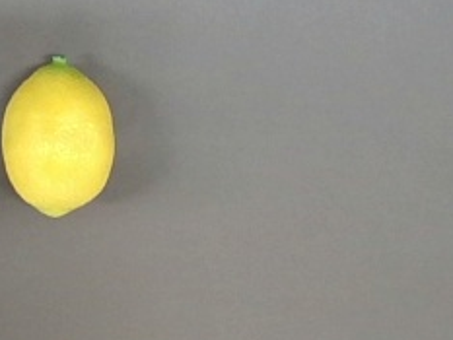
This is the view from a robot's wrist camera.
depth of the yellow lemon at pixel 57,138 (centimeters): 42
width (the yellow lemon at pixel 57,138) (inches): 3
